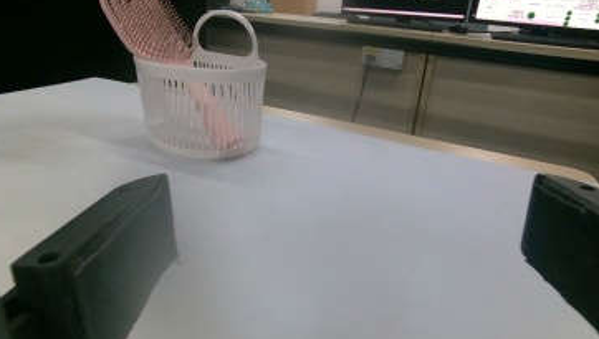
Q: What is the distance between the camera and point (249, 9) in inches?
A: 76.4in
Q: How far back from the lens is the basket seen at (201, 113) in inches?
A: 13.5in
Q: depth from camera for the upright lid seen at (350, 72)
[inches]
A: not in view
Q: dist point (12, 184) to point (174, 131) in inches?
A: 5.4in
